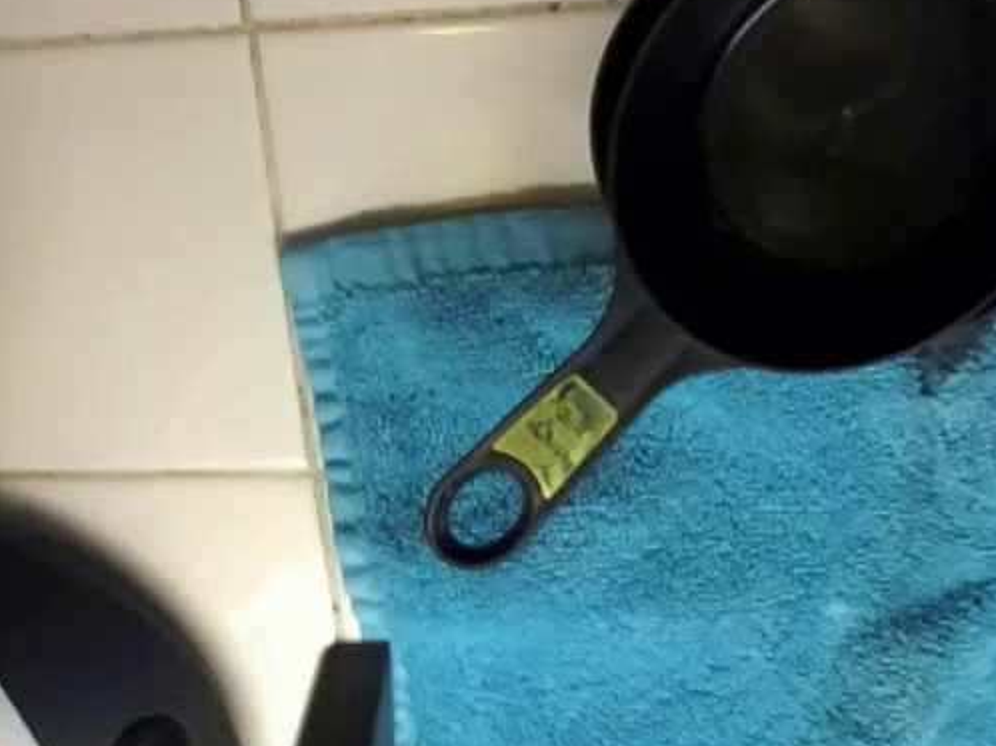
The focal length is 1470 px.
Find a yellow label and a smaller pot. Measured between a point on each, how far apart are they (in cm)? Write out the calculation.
Yellow label: at (563, 425), depth ≈ 32.2 cm
Smaller pot: at (875, 125), depth ≈ 31.2 cm
Gap in the image plane ≈ 9.2 cm
Depth gap = 32.2 - 31.2 = 1.0 cm
Distance = √(gap in the image plane² + depth gap²) = √(9.2² + 1.0²) = 9.3 cm
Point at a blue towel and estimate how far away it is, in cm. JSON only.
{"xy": [787, 705], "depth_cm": 39.0}
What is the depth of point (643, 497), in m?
0.373
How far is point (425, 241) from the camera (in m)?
0.354
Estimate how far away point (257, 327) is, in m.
0.373
